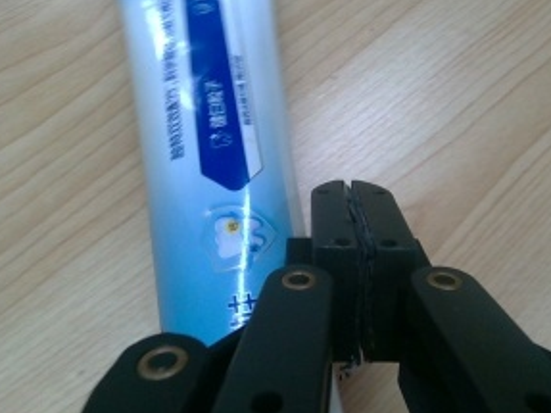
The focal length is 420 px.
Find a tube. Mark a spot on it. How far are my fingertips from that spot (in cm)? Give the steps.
Where the fingertips would meet: at (357, 230), depth ~ 11.2 cm
Tube: at (202, 137), depth ~ 10.9 cm
Ahead = object depth - fingertip depth = 10.9 - 11.2 = -0.3 cm
Right of the fingertips ~ -4.1 cm
Down from the fingertips ~ -2.4 cm
Total distance = sqrt(ahead**2 + right**2 + down**2) = sqrt((-0.3)**2 + (-4.1)**2 + (-2.4)**2) = 4.8 cm
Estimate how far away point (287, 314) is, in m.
0.067
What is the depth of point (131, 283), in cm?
12.2
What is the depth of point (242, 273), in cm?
10.6
